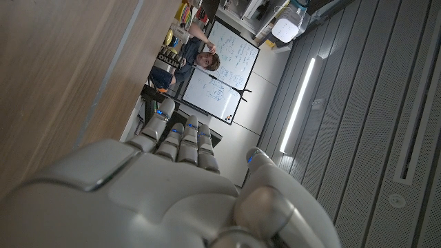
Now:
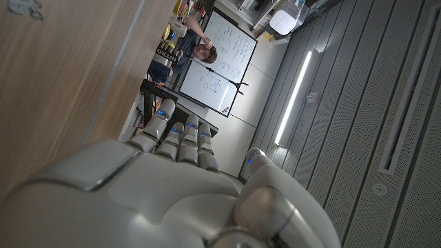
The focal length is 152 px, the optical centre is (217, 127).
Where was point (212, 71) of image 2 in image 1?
[215, 78]
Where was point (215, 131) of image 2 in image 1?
[218, 139]
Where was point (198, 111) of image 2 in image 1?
[201, 118]
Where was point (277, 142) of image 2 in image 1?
[282, 150]
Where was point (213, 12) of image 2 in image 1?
[216, 22]
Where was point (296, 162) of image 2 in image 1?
[303, 171]
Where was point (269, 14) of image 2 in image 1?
[271, 23]
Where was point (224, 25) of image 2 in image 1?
[227, 34]
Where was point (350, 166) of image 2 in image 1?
[362, 175]
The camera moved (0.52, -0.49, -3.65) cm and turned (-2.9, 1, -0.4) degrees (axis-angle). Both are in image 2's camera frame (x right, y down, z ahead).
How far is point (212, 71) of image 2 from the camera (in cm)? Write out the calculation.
In image 1: (215, 78)
Lens distortion: small
With the camera's turn undone = (215, 78) rotated by (2.9, -1, 0.4) degrees = (213, 69)
Parallax in y = 69 - 71 = -2 px, too small to triangulate
Depth by eye ≈ 217.4 cm
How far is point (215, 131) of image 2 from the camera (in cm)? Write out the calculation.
In image 1: (218, 139)
Lens distortion: small
With the camera's turn undone = (218, 139) rotated by (2.9, -1, 0.4) degrees = (215, 131)
Parallax in x = 215 - 215 = 0 px, too small to triangulate
Depth by eye ≈ 94.9 cm
